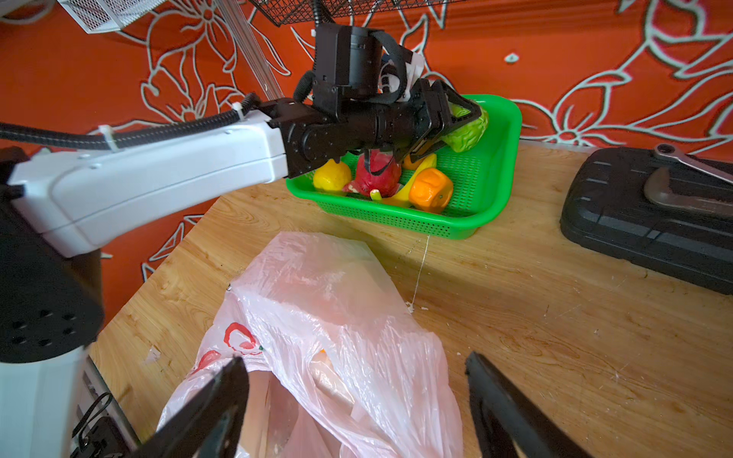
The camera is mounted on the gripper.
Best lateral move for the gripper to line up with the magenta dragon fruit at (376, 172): right.
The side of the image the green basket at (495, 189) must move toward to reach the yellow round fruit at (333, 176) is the left.
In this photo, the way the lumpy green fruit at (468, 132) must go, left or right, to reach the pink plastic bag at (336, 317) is left.
